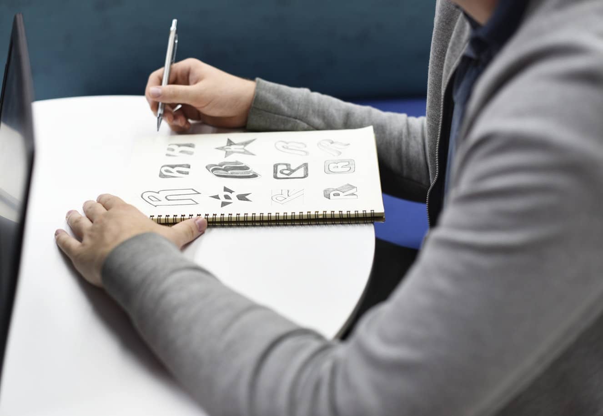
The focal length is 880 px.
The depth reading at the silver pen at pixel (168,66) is 109.2cm.
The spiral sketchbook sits 97.4cm from the camera.
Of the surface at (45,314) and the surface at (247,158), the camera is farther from the surface at (247,158).
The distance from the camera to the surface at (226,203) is 93.7cm.
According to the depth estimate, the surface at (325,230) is 92.1cm from the camera.
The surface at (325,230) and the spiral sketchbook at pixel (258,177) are 10.7cm apart.
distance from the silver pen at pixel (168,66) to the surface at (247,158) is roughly 17.9cm
